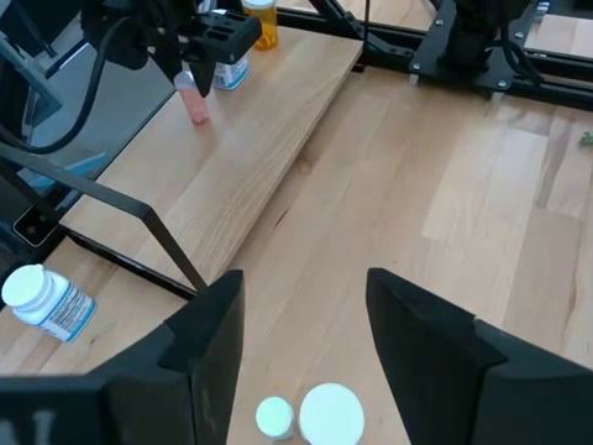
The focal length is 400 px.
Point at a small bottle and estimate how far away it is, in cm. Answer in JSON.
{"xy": [53, 307], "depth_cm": 36.5}
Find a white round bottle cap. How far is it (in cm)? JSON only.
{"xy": [330, 412], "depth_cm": 28.0}
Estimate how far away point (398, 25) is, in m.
0.617
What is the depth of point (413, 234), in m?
0.424
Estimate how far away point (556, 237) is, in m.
0.400
